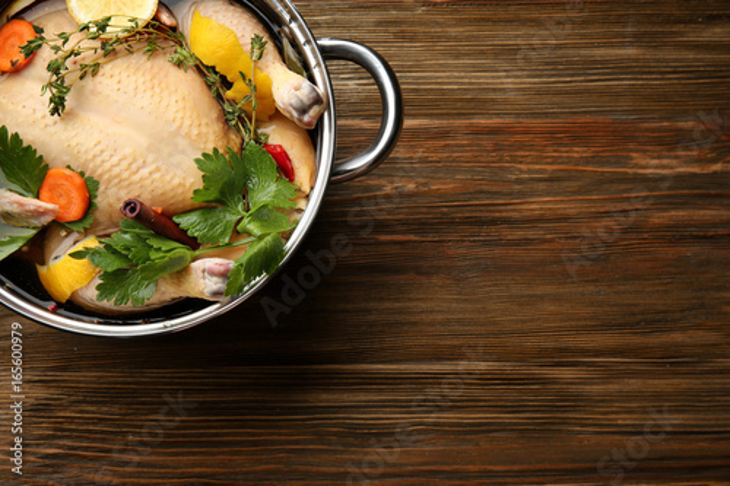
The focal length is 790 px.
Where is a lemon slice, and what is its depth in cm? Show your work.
Position in the image: (67, 273)
Opposite edges: (48, 292), (100, 244)
Size in the image = √((100 − 48)² + (292 − 244)²) = 71 px
Actual size ≈ 4.1 cm
Distance from the camera = focal length × actual size / size in the image = 790 × 4.1 / 71 = 45.6 cm
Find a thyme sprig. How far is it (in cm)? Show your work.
Position in the image: (127, 43)
Opposite edges: (28, 43), (253, 83)
Size in the image = √((253 − 28)² + (83 − 43)²) = 229 px
Actual size ≈ 13.1 cm
Distance from the camera = focal length × actual size / size in the image = 790 × 13.1 / 229 = 45.2 cm
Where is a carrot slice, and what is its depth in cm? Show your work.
Position in the image: (66, 193)
Opposite edges: (50, 170), (81, 218)
Size in the image = √((81 − 50)² + (218 − 170)²) = 57 px
Actual size ≈ 3.3 cm
Distance from the camera = focal length × actual size / size in the image = 790 × 3.3 / 57 = 45.7 cm
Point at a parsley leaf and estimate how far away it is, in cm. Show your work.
Position in the image: (212, 226)
Opposite edges: (98, 285), (291, 183)
Size in the image = √((291 − 98)² + (285 − 183)²) = 218 px
Actual size ≈ 12.3 cm
Distance from the camera = focal length × actual size / size in the image = 790 × 12.3 / 218 = 44.6 cm
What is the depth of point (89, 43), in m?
0.459
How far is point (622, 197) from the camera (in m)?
0.586
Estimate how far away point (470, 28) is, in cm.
57.6
